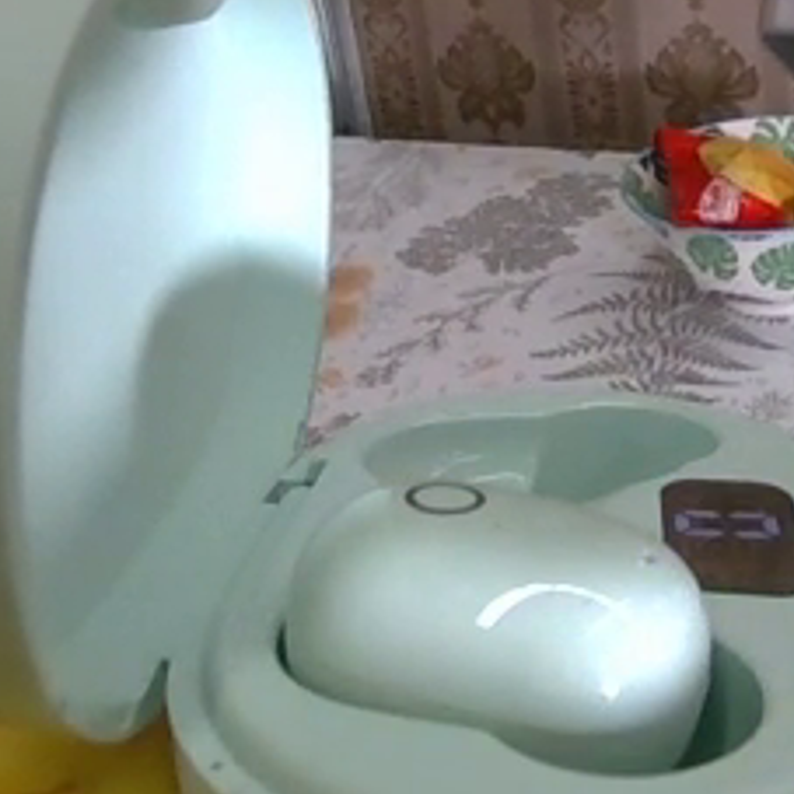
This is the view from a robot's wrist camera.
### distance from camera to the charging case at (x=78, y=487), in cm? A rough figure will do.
7 cm

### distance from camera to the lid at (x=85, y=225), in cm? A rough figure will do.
8 cm

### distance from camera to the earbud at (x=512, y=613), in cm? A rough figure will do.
6 cm

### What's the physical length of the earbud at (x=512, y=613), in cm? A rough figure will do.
2 cm

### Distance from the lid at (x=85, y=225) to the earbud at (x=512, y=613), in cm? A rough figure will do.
3 cm

